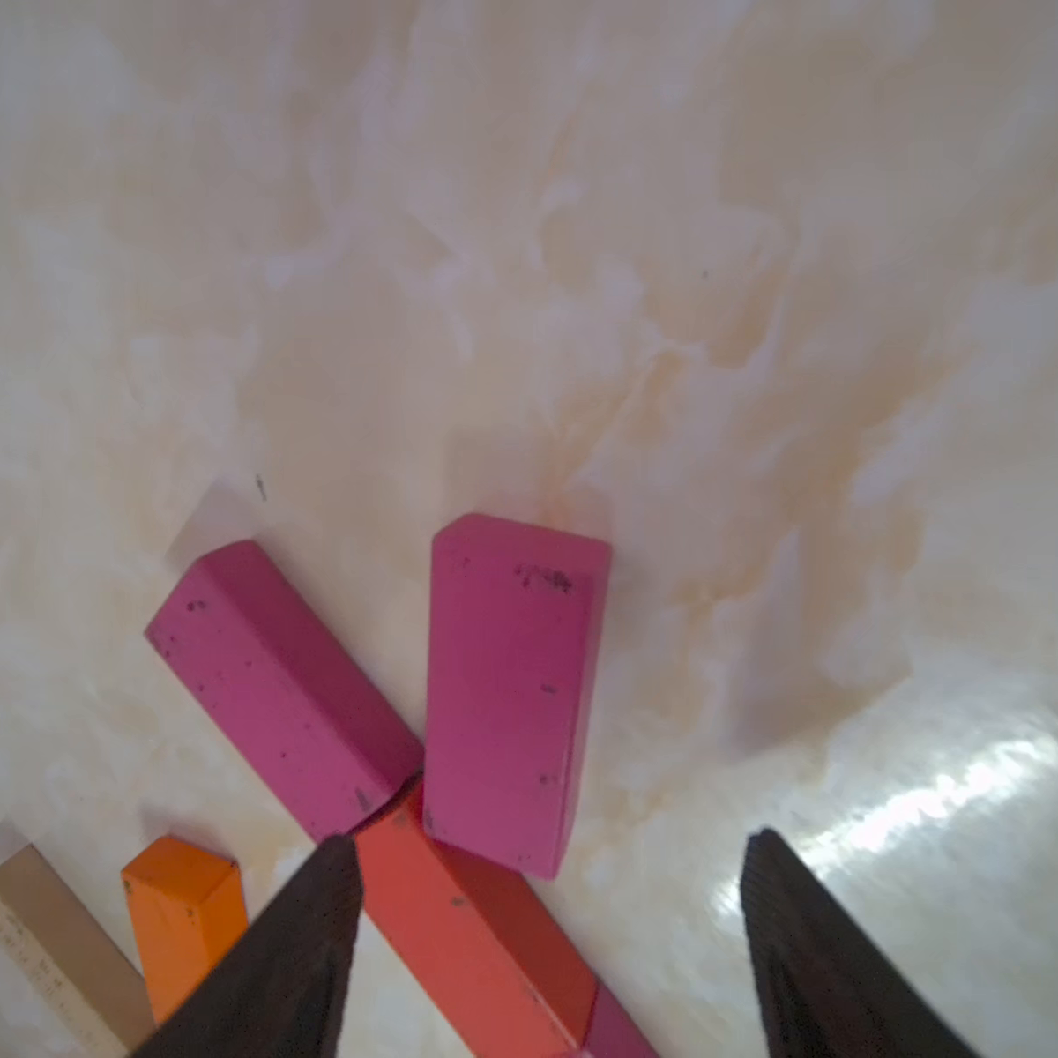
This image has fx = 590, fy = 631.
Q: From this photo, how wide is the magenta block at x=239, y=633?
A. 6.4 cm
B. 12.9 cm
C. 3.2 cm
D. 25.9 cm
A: C
